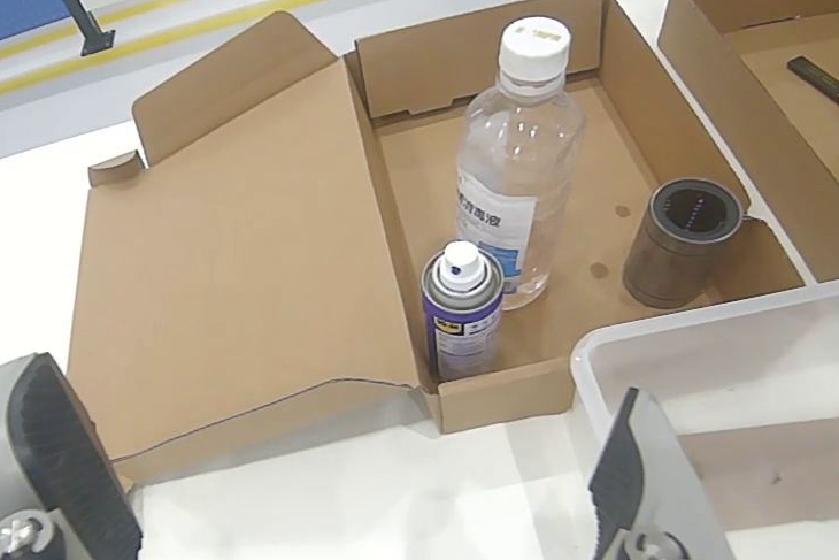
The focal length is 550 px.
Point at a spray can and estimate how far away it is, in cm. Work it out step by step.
Location: (466, 311)
Endpoints: (424, 311), (501, 311)
Apparent size = 501 - 424 = 77 px
Real size ≈ 4.1 cm
Depth = focal length × real size / apparent size = 550 × 4.1 / 77 = 29.3 cm
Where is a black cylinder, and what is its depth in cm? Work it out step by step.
Location: (682, 243)
Endpoints: (642, 302), (713, 181)
Apparent size = √((713 - 642)² + (302 - 181)²) = 140 px
Real size ≈ 8.3 cm
Depth = focal length × real size / apparent size = 550 × 8.3 / 140 = 32.6 cm
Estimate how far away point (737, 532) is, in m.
0.299
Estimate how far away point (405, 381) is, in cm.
29.8
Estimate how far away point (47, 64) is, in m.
2.237
